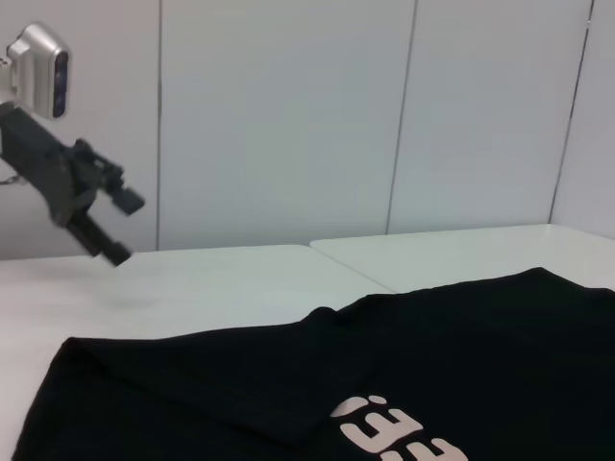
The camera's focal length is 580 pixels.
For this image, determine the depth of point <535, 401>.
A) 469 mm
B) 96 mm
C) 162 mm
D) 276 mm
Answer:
A) 469 mm
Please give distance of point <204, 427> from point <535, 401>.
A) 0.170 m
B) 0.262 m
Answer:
B) 0.262 m
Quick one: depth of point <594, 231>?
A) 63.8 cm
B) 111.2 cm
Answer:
B) 111.2 cm
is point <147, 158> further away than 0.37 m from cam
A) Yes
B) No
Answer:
A) Yes
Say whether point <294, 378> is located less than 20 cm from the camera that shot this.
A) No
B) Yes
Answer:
A) No
